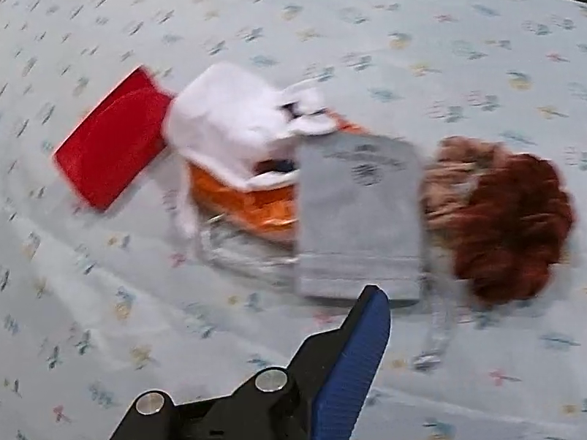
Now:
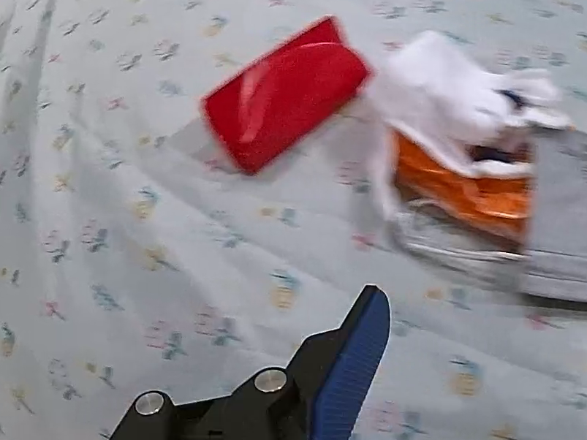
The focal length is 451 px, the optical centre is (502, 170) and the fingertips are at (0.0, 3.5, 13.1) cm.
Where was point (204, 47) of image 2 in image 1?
[71, 107]
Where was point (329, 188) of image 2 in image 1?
[155, 214]
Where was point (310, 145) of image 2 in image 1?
[143, 179]
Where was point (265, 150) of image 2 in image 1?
[109, 189]
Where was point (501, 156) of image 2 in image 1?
[286, 166]
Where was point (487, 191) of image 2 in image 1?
[262, 202]
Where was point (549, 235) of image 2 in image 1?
[317, 237]
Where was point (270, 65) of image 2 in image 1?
[99, 116]
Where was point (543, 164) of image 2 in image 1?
[307, 170]
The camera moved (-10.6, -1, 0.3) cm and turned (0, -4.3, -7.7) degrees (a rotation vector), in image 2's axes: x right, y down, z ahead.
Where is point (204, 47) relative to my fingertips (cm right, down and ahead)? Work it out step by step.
Match in image 1: (71, 107)
Lens distortion: too large to triangulate
Depth ≈ 24.5 cm
Right of the camera ≈ -19.9 cm
Down from the camera ≈ -8.2 cm
Offset = (right, down, depth) - fingertips = (-19.9, -8.2, 24.5) - (0.0, 3.5, 13.1) = (-19.9, -11.7, 11.4) cm
Between the fingers? no
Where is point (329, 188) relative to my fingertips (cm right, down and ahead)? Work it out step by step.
Match in image 1: (155, 214)
Lens distortion: too large to triangulate
Depth ≈ 22.7 cm
Right of the camera ≈ -9.2 cm
Down from the camera ≈ 0.9 cm
Offset = (right, down, depth) - fingertips = (-9.2, 0.9, 22.7) - (0.0, 3.5, 13.1) = (-9.2, -2.6, 9.6) cm
Between the fingers? no
